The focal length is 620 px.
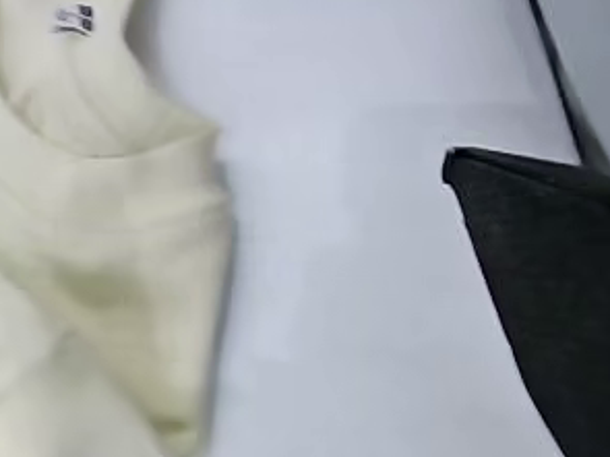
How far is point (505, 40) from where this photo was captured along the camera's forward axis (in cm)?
18.7

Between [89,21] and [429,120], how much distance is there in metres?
0.110

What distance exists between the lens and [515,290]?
8.8 cm

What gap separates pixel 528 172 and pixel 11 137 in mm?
150

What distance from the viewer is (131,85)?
7.12 inches

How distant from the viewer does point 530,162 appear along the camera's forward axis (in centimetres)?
8.8

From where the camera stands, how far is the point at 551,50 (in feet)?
0.605

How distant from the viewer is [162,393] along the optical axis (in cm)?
15.9

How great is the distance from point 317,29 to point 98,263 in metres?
0.097

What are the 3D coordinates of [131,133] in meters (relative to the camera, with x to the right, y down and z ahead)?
(-0.051, -0.028, 0.178)

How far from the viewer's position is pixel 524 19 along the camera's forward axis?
18.9cm

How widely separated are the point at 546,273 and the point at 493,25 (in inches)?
5.02

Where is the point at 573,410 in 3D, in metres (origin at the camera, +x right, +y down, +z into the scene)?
(0.029, 0.020, 0.079)

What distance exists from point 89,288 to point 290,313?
0.179ft

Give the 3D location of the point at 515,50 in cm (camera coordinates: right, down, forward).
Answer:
(5.8, -5.0, 18.5)

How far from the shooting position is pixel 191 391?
0.158m

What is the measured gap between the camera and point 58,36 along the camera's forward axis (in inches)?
7.46
